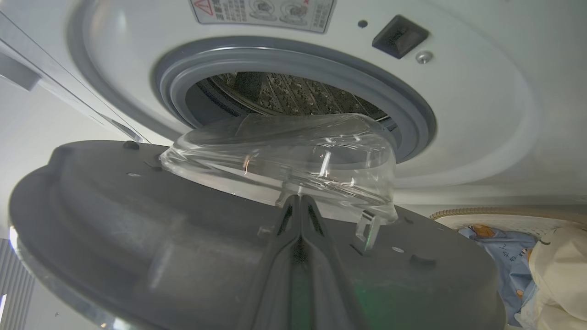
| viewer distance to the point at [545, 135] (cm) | 16.8 |
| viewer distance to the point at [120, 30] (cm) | 14.4 |
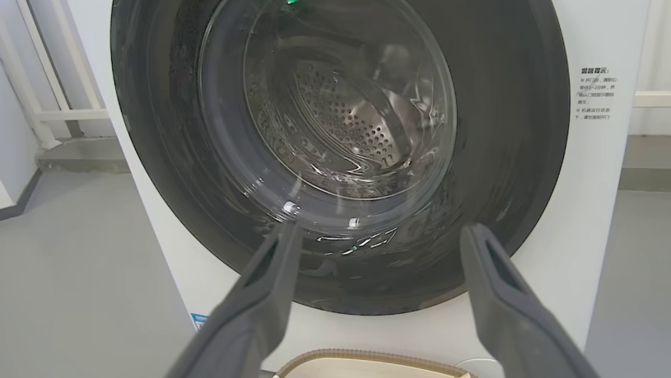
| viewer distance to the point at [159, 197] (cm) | 55.9 |
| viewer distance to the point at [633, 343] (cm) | 62.1 |
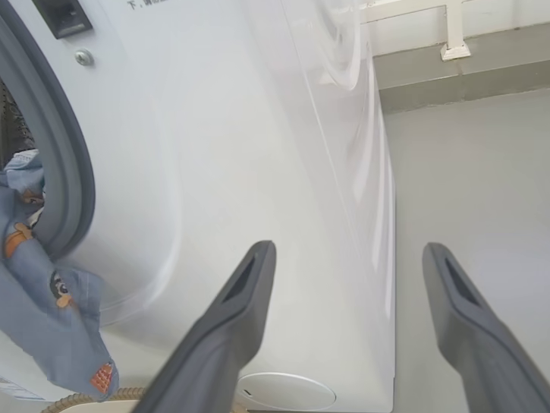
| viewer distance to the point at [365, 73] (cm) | 42.7 |
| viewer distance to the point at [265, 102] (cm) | 17.1 |
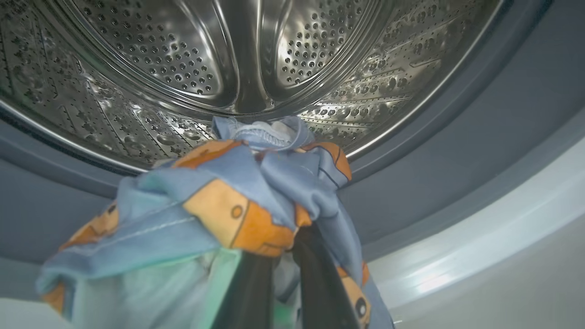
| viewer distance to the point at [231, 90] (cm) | 39.5 |
